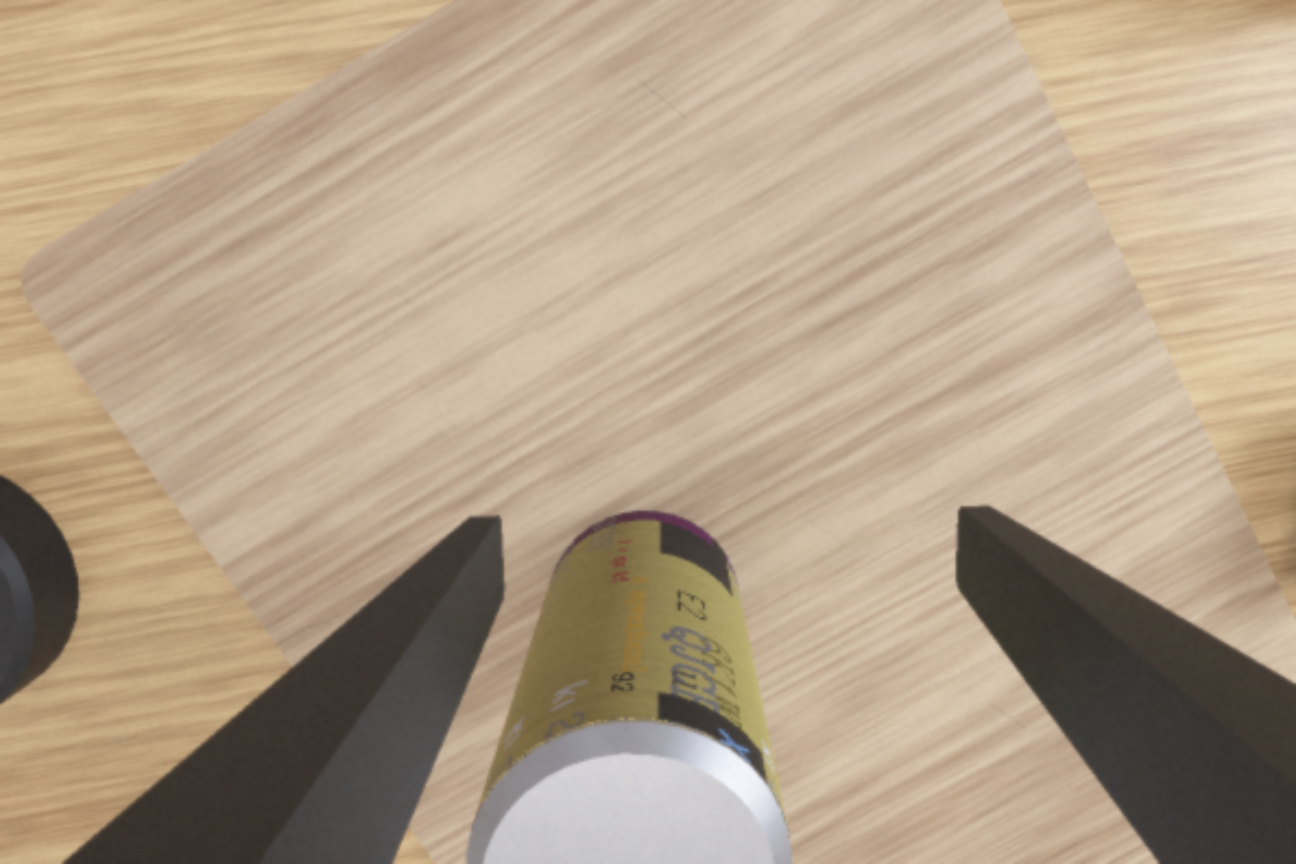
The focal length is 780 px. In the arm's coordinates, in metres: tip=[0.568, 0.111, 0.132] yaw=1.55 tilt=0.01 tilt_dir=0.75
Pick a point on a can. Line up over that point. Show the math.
Can: pixel (636, 714)
Spot straight below the gripper: (700, 396)
Gap right in the image ≈ -0.019 m
Gap up in the image ≈ -0.038 m
Image right, in the arm's axes = (cos(yaw), sin(yaw)) = (cos(1.55), sin(1.55)) = (0.021, 1.000)
Image up, in the arm's axes = (-sin(yaw), cos(yaw)) = (-1.000, 0.021)
Move = gap right × image right + gap up × image up = -0.019 × (0.021, 1.000) + (-0.038) × (-1.000, 0.021) = (0.038, -0.020) m
Goal = tip + move = (0.568, 0.111) + (0.038, -0.020) = (0.606, 0.091) m
Distance to move = √(0.038² + (-0.020)²) = 0.043 m
Lined up already (within 0.02 m)? 0.043 ≥ 0.02, so no
